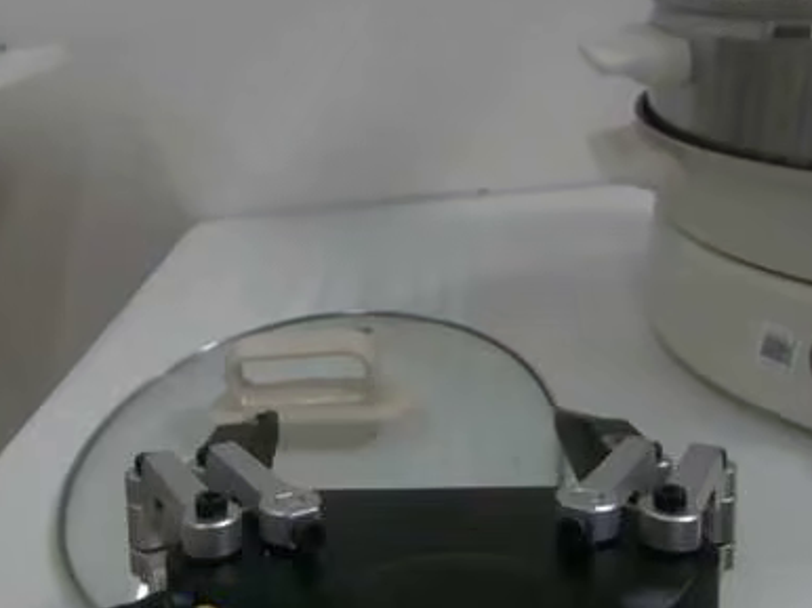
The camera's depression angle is 28 deg.
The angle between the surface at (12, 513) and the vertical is 90 deg.
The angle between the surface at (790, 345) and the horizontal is 88 deg.
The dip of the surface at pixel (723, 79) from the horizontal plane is 88 deg.
